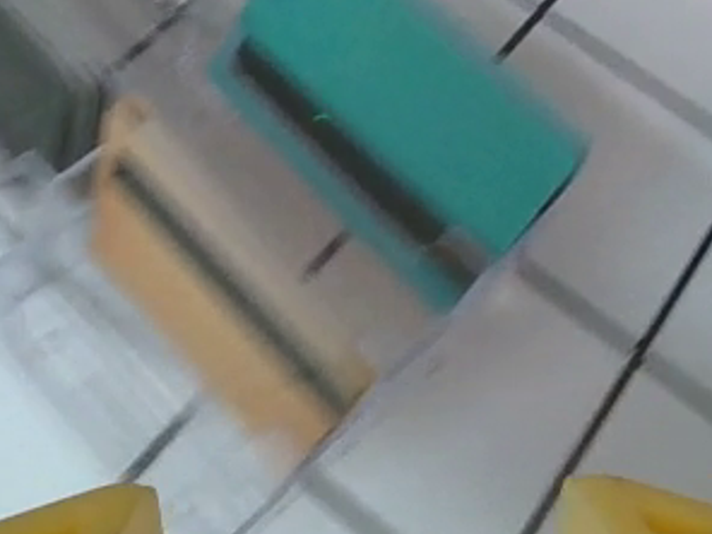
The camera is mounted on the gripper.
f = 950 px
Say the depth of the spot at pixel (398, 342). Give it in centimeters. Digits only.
30.2
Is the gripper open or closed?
The gripper is open.
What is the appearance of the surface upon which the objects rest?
The objects rest on a white or light grey surface crossed by dark lines, resembling tiles.
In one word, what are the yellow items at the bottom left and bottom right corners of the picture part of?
Gripper
